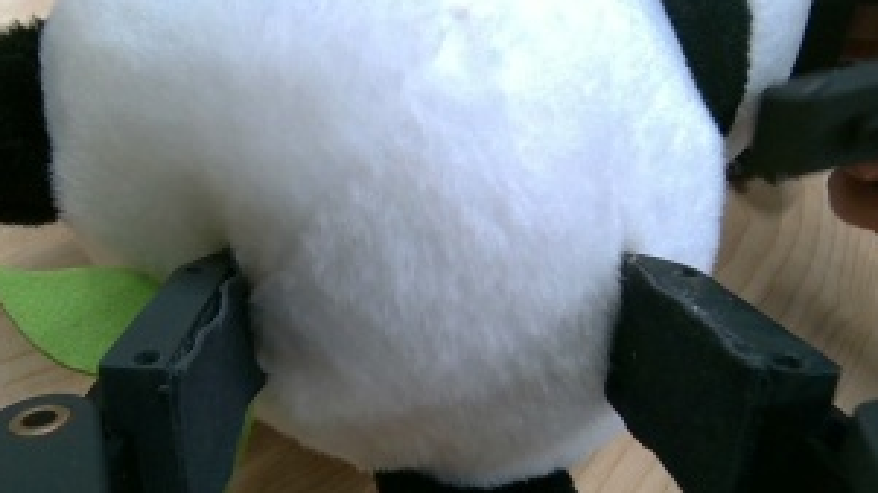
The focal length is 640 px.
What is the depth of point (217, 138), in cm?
9.8
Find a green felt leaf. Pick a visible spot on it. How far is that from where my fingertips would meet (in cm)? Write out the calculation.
Where the fingertips would meet: at (424, 300), depth ≈ 11.2 cm
Green felt leaf: at (62, 313), depth ≈ 12.8 cm
Forward = object depth - fingertip depth = 12.8 - 11.2 = 1.6 cm
Right of the fingertips ≈ -7.2 cm
Down from the fingertips ≈ 0.3 cm
Distance = √(forward² + right² + down²) = √(1.6² + (-7.2)² + 0.3²) = 7.4 cm
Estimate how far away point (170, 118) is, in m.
0.10
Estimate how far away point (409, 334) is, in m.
0.10
